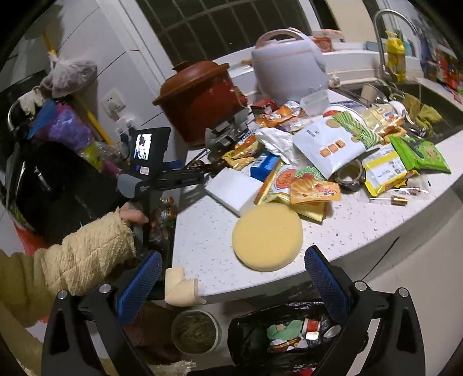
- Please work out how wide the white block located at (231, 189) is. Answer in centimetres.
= 6.1
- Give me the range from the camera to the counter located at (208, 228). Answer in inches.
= 10.8
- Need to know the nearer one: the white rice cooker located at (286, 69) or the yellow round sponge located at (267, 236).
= yellow round sponge
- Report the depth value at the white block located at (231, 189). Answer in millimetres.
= 280
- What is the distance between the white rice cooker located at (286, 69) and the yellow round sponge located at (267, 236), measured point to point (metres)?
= 0.389
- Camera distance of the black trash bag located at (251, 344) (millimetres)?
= 500
